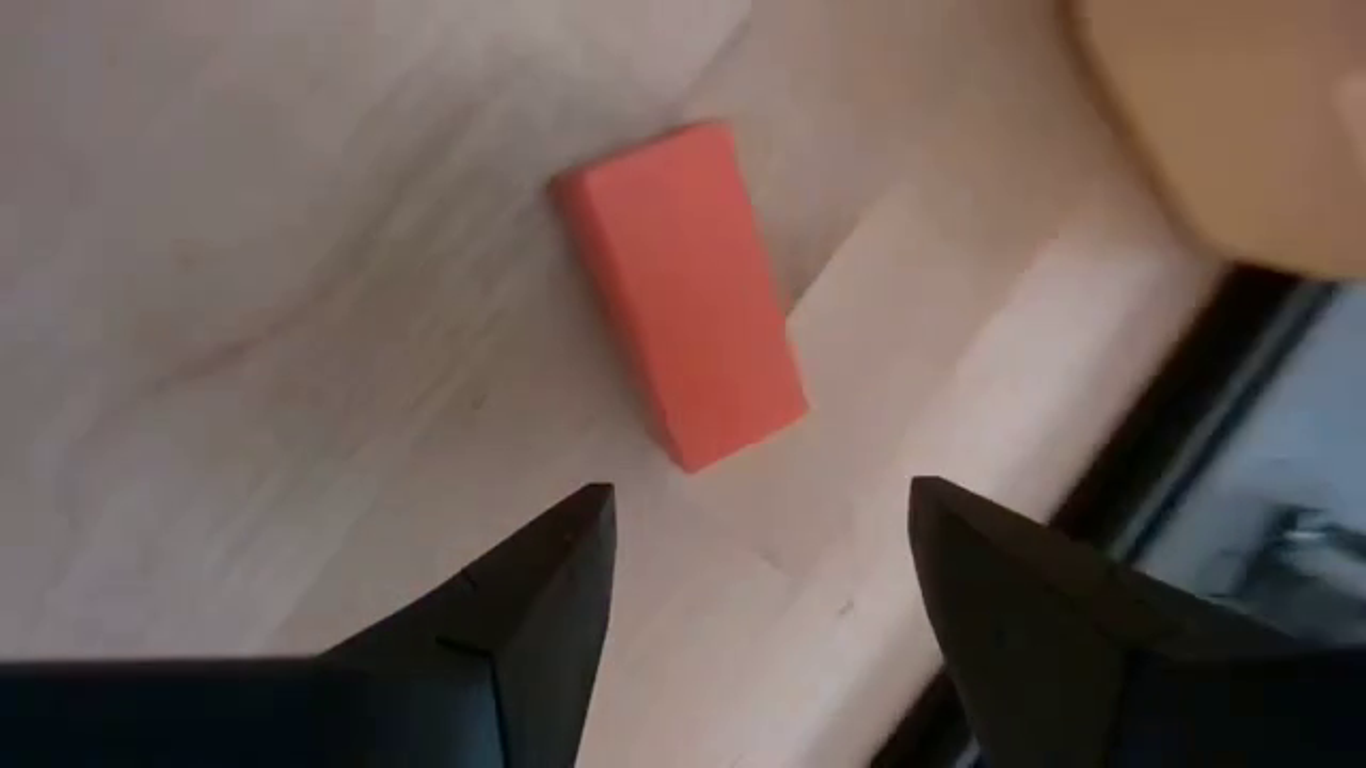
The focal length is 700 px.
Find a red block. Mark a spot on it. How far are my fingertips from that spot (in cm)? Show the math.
Where the fingertips would meet: pixel (752, 504), depth ≈ 10.9 cm
Red block: pixel (684, 289), depth ≈ 12.1 cm
Ahead = object depth - fingertip depth = 12.1 - 10.9 = 1.2 cm
Right of the fingertips ≈ -1.1 cm
Down from the fingertips ≈ -3.5 cm
Total distance = √(ahead² + right² + down²) = √(1.2² + (-1.1)² + (-3.5)²) = 3.9 cm
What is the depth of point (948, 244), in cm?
16.0
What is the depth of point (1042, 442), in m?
0.190
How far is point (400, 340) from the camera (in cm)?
11.8
